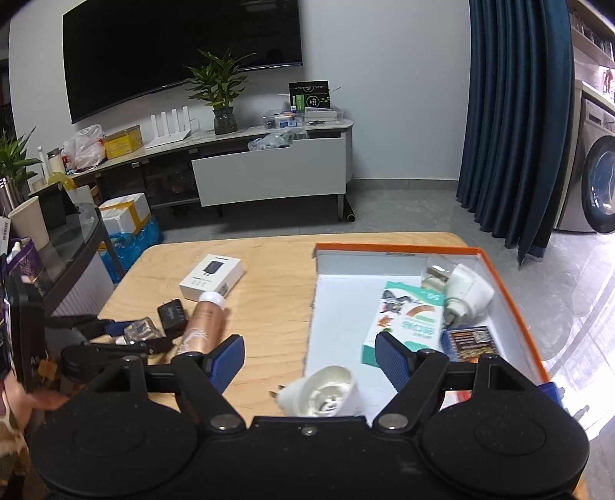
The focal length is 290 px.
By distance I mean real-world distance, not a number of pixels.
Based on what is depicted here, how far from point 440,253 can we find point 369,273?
98mm

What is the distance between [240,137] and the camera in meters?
1.065

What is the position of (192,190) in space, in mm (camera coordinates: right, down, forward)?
(-552, -382, 1250)

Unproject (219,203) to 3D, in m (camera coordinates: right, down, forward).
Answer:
(-0.365, -0.277, 1.121)

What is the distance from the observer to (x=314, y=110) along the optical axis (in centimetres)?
120.3

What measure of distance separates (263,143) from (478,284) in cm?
97.2

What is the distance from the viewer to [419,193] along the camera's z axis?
62.03 inches

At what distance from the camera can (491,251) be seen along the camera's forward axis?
3.536 ft

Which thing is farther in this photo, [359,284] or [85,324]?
[359,284]

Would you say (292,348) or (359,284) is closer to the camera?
(292,348)

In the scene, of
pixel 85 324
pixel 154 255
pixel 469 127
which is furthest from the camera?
pixel 469 127

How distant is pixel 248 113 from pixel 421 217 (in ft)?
3.410

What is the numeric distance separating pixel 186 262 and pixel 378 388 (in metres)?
0.354

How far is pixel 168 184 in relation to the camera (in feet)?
3.995

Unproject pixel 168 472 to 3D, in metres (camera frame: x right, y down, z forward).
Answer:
(-0.025, 0.036, 0.038)

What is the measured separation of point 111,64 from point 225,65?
29.75 inches

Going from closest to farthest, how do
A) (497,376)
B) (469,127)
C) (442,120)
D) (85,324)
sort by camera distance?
(497,376) → (85,324) → (469,127) → (442,120)

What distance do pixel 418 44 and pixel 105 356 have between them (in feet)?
5.492

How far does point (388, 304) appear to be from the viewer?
11.41 inches

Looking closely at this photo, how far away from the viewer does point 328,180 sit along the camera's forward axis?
109.4 centimetres

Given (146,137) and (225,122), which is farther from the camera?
(146,137)

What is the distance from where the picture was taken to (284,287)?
378mm

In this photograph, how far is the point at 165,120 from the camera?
122.1 cm
